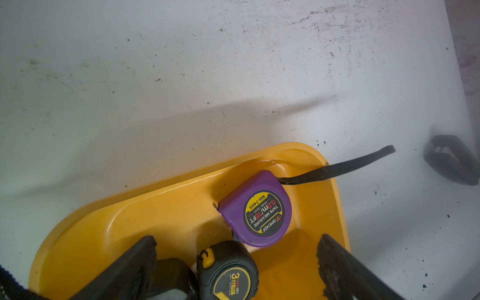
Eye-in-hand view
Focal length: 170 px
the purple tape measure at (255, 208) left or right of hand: Right
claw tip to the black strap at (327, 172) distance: 4.4 inches
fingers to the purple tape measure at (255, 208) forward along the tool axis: 2.7 inches
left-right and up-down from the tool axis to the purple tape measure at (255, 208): Right: 0.8 inches, then down: 1.8 inches
